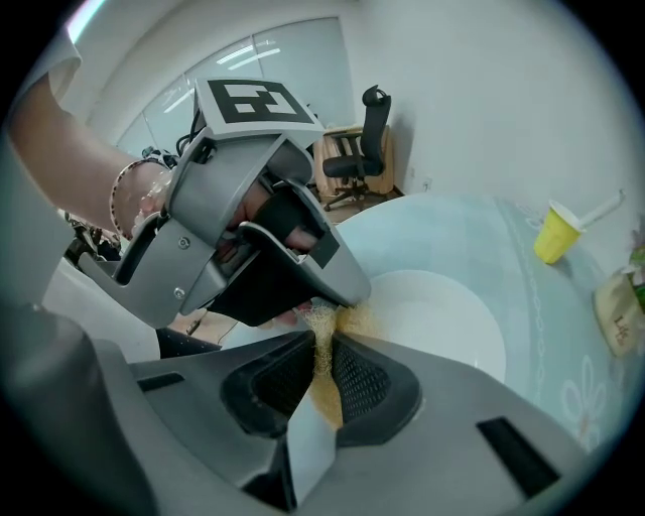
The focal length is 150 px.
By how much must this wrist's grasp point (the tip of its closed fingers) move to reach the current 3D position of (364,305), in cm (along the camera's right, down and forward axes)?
(4.0, -1.4, 1.3)

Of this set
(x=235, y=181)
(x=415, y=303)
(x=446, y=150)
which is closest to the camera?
(x=235, y=181)

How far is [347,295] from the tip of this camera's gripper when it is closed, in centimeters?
3.5

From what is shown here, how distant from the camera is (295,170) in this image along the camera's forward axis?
0.09 metres

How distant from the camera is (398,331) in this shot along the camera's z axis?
112 mm

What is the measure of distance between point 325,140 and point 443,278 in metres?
1.79

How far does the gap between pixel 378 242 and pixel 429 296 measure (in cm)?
9.2

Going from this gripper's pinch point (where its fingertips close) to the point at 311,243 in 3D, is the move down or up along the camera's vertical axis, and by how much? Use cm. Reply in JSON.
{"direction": "up", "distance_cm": 6.3}

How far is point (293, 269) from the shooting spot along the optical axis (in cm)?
10.0

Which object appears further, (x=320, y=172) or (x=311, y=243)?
(x=320, y=172)

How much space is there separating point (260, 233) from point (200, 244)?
0.119ft

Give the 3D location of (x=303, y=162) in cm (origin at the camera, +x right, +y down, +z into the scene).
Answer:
(-1.2, -5.8, 8.4)

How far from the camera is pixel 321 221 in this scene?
10.0cm

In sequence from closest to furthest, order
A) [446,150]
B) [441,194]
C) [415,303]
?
1. [415,303]
2. [441,194]
3. [446,150]

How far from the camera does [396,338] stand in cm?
10.8

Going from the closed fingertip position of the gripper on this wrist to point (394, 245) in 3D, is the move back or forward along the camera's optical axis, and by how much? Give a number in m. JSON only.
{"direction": "forward", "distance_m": 0.074}

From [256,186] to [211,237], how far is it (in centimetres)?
4.4

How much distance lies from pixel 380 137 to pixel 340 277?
1.46m

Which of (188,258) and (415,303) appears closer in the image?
(188,258)

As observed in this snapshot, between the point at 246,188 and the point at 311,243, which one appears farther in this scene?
the point at 311,243

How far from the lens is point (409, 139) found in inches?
42.23

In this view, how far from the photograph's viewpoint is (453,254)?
0.15 metres

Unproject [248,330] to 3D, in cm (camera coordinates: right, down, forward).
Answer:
(-7.8, 7.5, 13.9)

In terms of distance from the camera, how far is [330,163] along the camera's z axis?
131.2cm

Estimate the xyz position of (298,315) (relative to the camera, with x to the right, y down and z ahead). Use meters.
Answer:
(-0.021, 0.048, 0.121)

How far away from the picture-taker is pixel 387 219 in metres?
0.22

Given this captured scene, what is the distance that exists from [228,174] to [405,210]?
247 mm
